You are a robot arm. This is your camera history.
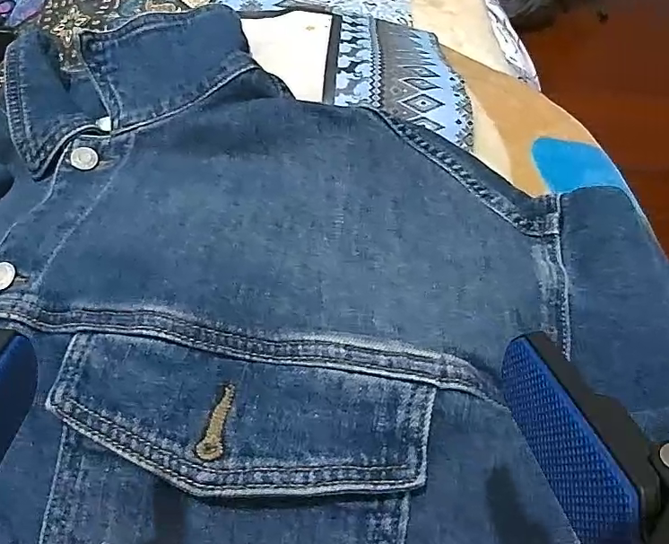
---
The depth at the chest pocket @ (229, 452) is 168 mm.
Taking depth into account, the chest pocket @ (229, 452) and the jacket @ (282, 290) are 72 mm apart.
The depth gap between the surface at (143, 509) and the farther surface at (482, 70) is 210 mm.
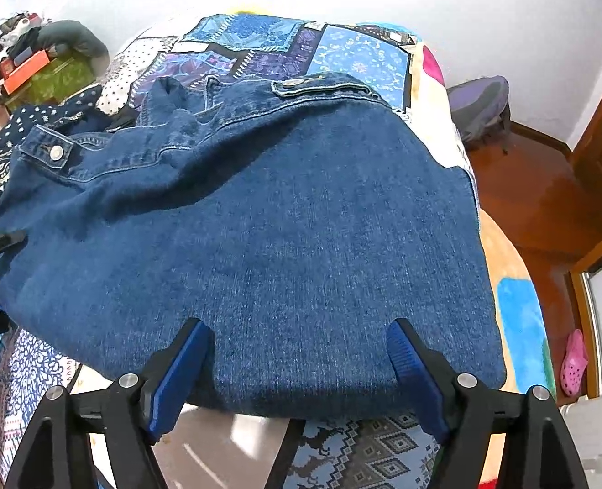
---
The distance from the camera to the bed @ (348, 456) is 101 mm.
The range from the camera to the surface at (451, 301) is 116 mm.
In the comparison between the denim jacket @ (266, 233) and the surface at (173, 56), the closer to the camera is the denim jacket @ (266, 233).
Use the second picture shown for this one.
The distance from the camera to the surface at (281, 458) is 97 mm.
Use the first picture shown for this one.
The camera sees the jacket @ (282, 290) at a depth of 218 mm.
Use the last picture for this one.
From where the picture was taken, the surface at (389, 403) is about 99 mm away.
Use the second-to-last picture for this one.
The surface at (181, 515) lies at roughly 164 mm from the camera.
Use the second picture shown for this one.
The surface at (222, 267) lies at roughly 147 mm from the camera.
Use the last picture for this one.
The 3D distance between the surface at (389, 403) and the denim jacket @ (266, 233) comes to 108 mm.
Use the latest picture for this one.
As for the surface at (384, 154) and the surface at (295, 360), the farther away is the surface at (384, 154).
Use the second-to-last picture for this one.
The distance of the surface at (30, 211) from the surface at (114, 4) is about 216 mm.
